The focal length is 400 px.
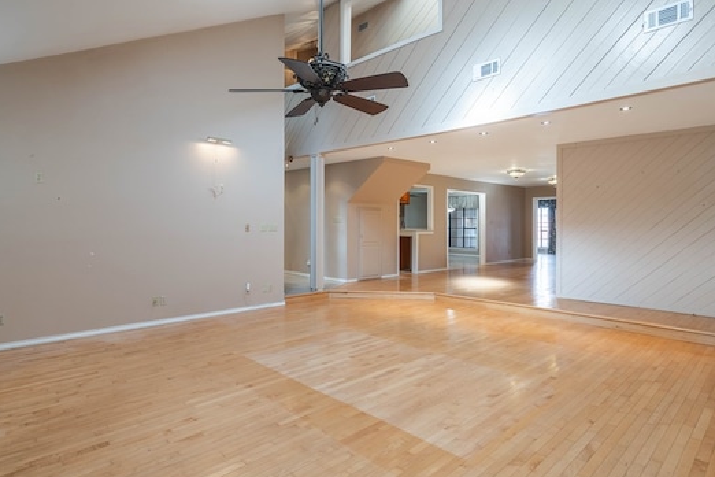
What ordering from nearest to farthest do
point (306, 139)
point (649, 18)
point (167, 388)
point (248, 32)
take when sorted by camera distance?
1. point (167, 388)
2. point (649, 18)
3. point (248, 32)
4. point (306, 139)

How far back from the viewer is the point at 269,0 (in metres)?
5.73

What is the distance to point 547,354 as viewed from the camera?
4.34m

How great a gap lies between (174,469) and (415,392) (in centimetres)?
185

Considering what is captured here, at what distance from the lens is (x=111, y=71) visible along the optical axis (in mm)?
4877

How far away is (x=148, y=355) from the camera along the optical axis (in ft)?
13.6

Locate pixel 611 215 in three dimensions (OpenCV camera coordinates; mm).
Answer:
(3926, -352, 6336)

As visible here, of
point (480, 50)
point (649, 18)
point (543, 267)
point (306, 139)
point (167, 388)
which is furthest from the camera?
point (543, 267)

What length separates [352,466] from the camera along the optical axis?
2274 millimetres

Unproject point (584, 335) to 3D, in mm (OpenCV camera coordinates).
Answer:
(2843, 1214, 5135)

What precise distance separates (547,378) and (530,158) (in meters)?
5.53

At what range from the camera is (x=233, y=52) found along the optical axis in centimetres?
601

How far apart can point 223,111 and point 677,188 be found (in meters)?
6.60

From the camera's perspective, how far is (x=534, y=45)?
4.69 m

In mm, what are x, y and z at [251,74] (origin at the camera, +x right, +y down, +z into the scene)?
(-1675, -2571, 6208)

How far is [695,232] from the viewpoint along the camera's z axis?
564 cm

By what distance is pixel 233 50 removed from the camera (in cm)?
601

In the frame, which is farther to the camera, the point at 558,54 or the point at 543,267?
the point at 543,267

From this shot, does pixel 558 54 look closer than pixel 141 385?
No

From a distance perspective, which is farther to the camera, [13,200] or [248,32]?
[248,32]

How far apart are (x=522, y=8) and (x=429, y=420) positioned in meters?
4.69

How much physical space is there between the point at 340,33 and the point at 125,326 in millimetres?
5827

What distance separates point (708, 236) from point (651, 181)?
102cm
